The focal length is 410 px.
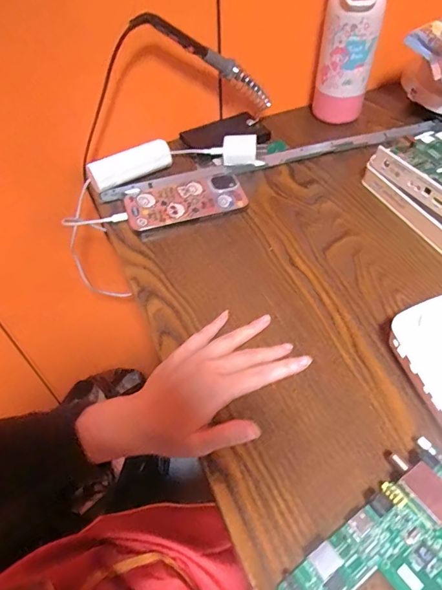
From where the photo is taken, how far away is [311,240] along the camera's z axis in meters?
0.463

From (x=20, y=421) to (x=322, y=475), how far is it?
0.249m

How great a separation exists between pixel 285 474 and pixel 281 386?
71 mm

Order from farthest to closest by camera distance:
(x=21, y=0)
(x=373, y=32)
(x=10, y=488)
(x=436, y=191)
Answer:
(x=373, y=32) > (x=436, y=191) > (x=10, y=488) > (x=21, y=0)

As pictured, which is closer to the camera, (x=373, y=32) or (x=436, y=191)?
(x=436, y=191)

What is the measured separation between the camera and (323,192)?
511 mm

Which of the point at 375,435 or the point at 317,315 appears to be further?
the point at 317,315

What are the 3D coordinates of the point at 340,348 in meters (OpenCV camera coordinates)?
(0.109, 0.049, 0.378)

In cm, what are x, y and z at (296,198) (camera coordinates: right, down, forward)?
(9.2, -11.7, 50.6)

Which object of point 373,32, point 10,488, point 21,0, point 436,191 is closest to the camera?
point 21,0

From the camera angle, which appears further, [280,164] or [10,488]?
[280,164]

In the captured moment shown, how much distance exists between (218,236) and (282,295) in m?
0.106

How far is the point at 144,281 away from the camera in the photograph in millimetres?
437

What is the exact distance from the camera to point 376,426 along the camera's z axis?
1.100 ft

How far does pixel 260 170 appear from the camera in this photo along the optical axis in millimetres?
535

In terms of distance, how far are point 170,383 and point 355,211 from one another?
304 millimetres

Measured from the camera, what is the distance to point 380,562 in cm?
27.4

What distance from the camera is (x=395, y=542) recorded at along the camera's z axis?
0.279m

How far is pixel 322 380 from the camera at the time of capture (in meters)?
0.361

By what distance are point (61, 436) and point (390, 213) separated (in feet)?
1.359

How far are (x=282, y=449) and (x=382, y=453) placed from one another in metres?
0.078

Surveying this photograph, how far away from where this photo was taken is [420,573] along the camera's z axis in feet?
0.881

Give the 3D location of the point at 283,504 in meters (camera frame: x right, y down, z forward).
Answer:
(0.046, 0.153, 0.302)
